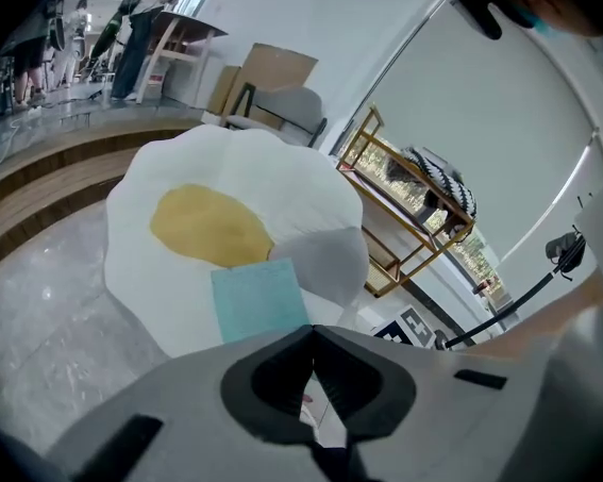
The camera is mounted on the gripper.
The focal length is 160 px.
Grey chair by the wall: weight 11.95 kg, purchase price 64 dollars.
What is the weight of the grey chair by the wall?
The grey chair weighs 11.95 kg.
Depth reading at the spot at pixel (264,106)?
about 33.3 inches
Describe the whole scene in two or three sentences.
A dark gripper points toward a large white scalloped piece that looks like a fried egg, with a yellow patch and a teal square cloth lying on it. Behind it are a grey chair, some cardboard and a gold-framed shelf holding black and white items, beside a window with a pale blind. At the upper left, people and equipment are visible past a curved wooden step.
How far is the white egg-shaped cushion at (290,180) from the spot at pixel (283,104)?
about 28.3 inches
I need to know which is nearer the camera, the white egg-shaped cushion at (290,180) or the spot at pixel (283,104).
the white egg-shaped cushion at (290,180)
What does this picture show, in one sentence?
It shows a tilted wide-angle view from a gripper in a bright indoor room, facing a white and yellow egg-like piece with a teal square on top.
